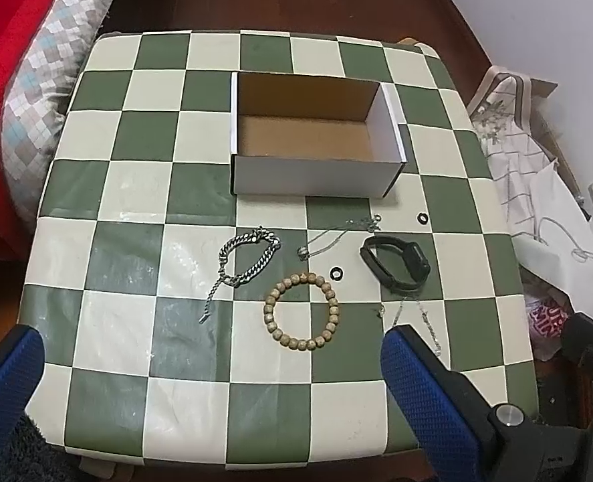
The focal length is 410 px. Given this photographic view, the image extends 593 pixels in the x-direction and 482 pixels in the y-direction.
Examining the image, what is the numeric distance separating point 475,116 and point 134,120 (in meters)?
0.774

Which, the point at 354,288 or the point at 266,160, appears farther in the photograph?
the point at 354,288

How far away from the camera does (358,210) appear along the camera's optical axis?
0.462m

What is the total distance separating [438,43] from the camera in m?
1.378

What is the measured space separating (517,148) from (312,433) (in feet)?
2.888

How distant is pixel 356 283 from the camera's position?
0.424m

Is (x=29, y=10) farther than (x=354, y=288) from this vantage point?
Yes

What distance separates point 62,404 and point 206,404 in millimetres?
137

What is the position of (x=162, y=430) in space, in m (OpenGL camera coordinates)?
(-0.113, -0.174, -0.329)

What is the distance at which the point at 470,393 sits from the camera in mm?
86

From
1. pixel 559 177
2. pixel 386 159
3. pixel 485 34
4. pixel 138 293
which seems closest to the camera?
pixel 138 293

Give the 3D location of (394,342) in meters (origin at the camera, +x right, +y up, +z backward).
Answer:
(0.028, -0.028, -0.112)

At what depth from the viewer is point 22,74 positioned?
439 millimetres

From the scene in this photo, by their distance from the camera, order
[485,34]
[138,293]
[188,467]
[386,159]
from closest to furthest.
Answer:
[188,467] → [138,293] → [386,159] → [485,34]

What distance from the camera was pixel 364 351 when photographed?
0.395 m

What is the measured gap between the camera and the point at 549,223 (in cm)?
79.9

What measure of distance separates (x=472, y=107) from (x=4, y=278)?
119.8cm

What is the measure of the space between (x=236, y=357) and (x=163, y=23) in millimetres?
1235

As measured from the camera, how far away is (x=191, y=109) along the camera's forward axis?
48.7cm

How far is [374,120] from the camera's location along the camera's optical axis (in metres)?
0.486

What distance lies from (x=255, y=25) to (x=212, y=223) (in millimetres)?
1080

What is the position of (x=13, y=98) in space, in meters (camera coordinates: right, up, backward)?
(-0.368, 0.187, -0.422)
